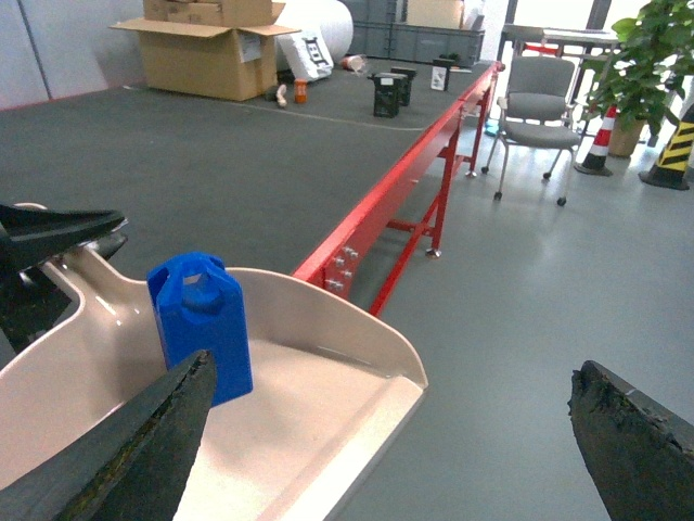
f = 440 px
<question>For this image, determine the depth of the surface at (216, 160).
a) 200.6 centimeters b) 369.5 centimeters c) 108.9 centimeters</question>
<answer>c) 108.9 centimeters</answer>
<question>For this image, determine the depth of the surface at (202, 395).
a) 9.3 centimeters b) 20.2 centimeters</question>
<answer>a) 9.3 centimeters</answer>
<question>For this image, determine the depth of the surface at (331, 218).
a) 84.5 centimeters b) 126.4 centimeters</question>
<answer>a) 84.5 centimeters</answer>
<question>For this image, determine the depth of the surface at (264, 391).
a) 60.3 centimeters b) 28.5 centimeters c) 41.4 centimeters d) 19.6 centimeters</question>
<answer>b) 28.5 centimeters</answer>
<question>For this image, determine the depth of the surface at (261, 180).
a) 27.6 centimeters b) 52.2 centimeters c) 186.4 centimeters d) 98.6 centimeters</question>
<answer>d) 98.6 centimeters</answer>
<question>For this image, determine the depth of the surface at (373, 397).
a) 28.2 centimeters b) 6.0 centimeters c) 61.0 centimeters d) 13.0 centimeters</question>
<answer>a) 28.2 centimeters</answer>
<question>Depth to the surface at (188, 435), please.
a) 8.7 centimeters b) 5.2 centimeters</question>
<answer>a) 8.7 centimeters</answer>
<question>Could you tell me how far apart the surface at (202, 395) and the surface at (216, 160) really are?
a) 156.0 centimeters b) 108.8 centimeters</question>
<answer>b) 108.8 centimeters</answer>
